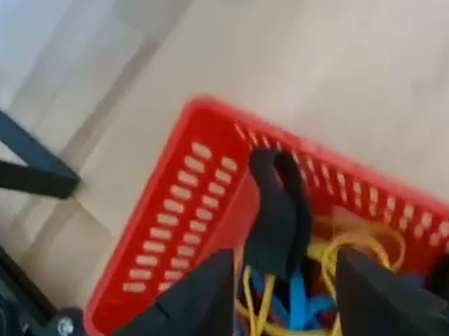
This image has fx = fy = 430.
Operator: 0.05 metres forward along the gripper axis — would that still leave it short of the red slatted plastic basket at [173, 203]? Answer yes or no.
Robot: Yes
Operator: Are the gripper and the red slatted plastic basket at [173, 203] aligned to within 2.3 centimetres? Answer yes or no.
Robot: No
